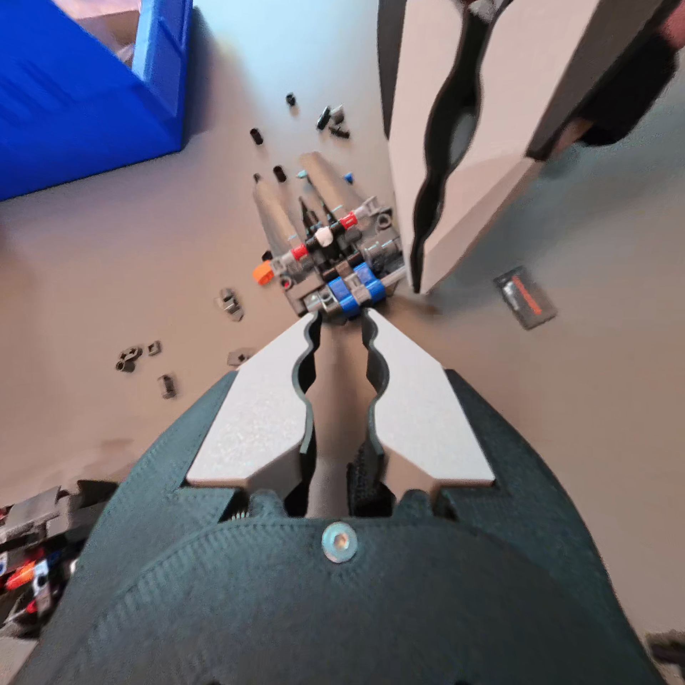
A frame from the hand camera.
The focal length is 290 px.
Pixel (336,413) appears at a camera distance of 16.0cm.
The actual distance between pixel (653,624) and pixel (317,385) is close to 17.0cm.
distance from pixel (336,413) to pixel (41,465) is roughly 20.4cm
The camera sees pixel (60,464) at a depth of 18.9cm.
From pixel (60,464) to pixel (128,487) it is 19.5cm.
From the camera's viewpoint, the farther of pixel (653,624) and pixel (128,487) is pixel (653,624).
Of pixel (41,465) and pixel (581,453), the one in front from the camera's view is pixel (581,453).
